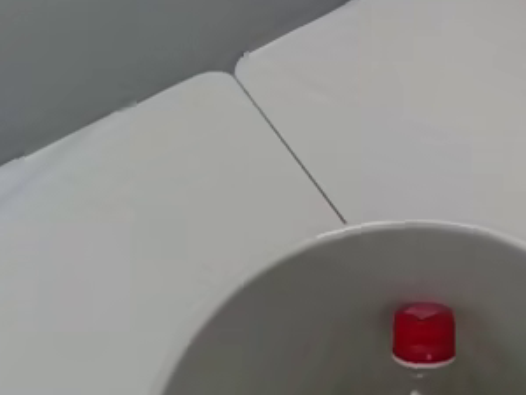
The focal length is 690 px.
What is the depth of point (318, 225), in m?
0.643
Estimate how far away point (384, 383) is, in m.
0.358
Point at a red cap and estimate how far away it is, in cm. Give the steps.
Pixel: (421, 330)
Opposite edges: (424, 302), (424, 364)
Size in pixels = 364 - 302 = 62 px
True size ≈ 3.2 cm
Distance from the camera = focal length * true size / size in pixels = 690 * 3.2 / 62 = 35.6 cm
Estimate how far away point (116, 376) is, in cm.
57.7
